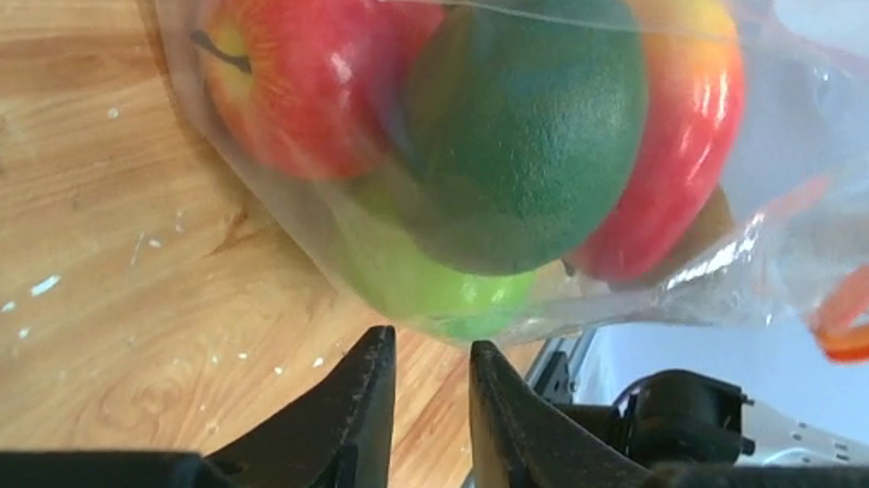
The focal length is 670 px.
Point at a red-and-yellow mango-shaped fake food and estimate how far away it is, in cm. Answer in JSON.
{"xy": [690, 35], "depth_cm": 17.2}
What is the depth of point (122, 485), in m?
0.034
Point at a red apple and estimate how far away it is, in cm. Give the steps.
Position in the image: (317, 28)
Edge pixels: (216, 7), (401, 84)
Span in pixels = √((401 − 216)² + (84 − 7)²) = 200 px
Actual span ≈ 5.9 cm
Distance from the camera = focal length × actual span / span in pixels = 670 × 5.9 / 200 = 19.8 cm
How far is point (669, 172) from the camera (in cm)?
17.7
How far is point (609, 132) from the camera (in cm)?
17.1
